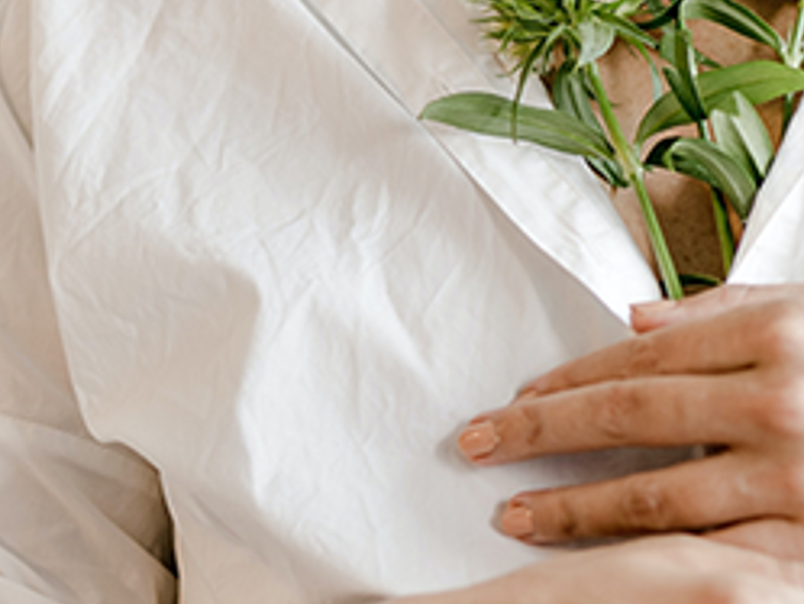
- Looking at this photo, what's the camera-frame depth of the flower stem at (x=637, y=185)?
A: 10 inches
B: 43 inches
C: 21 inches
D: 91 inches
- C
